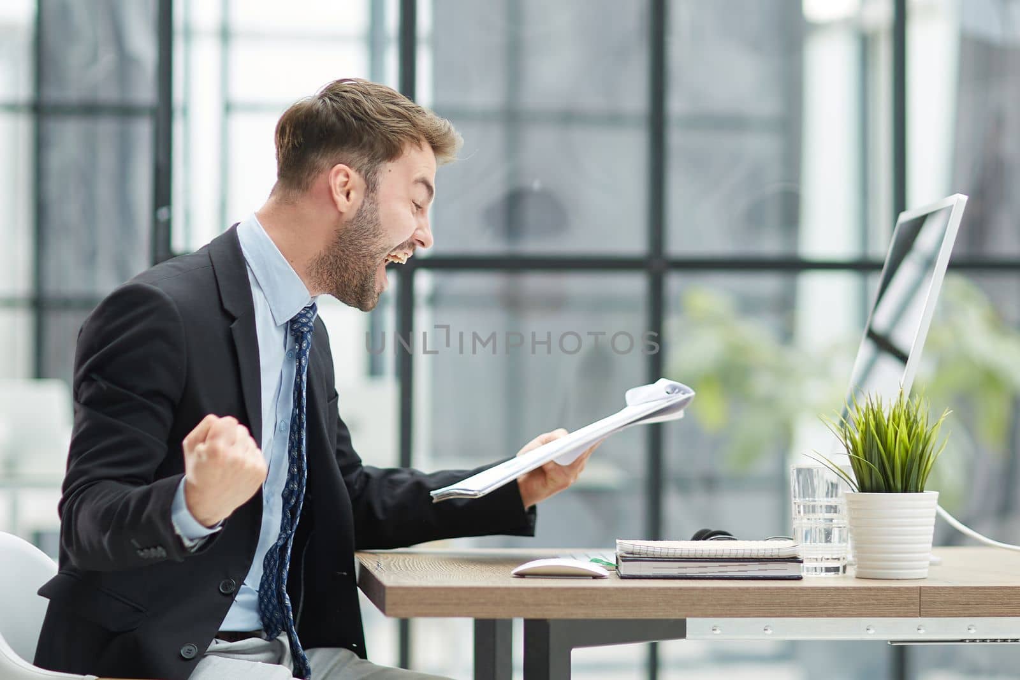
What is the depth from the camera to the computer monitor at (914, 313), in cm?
588.3
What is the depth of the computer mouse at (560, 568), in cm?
547.0
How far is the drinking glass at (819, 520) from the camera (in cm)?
558.6
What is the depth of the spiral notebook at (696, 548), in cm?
548.6
